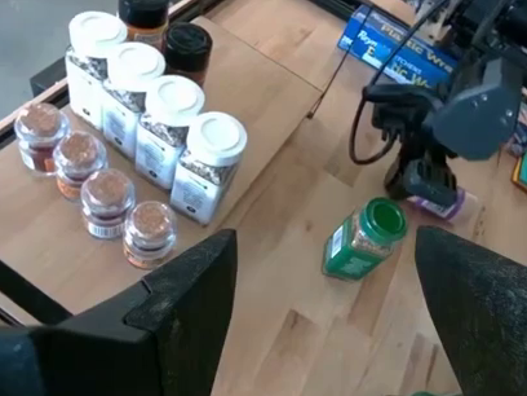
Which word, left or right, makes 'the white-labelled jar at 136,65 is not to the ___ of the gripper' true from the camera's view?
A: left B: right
B: right
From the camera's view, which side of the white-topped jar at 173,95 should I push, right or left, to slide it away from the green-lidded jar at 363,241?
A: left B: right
B: right
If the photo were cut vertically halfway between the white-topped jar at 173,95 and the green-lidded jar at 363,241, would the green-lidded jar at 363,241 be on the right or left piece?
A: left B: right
B: right
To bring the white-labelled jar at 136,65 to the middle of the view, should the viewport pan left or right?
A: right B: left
B: left
